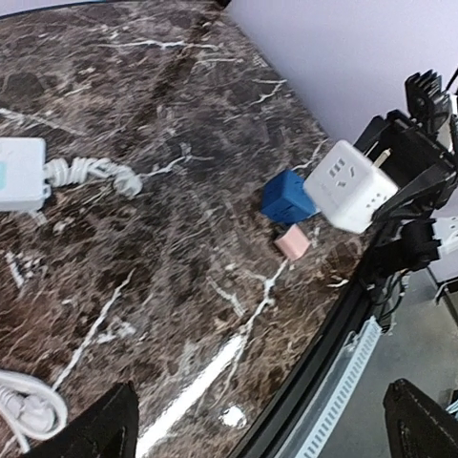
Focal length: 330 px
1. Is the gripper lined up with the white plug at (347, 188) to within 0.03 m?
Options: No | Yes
No
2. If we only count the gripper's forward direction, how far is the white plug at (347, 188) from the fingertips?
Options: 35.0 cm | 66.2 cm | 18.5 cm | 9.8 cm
18.5 cm
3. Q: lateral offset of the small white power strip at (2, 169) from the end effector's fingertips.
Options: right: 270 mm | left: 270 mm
left: 270 mm
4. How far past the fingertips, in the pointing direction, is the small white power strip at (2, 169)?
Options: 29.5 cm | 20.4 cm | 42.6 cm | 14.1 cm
20.4 cm
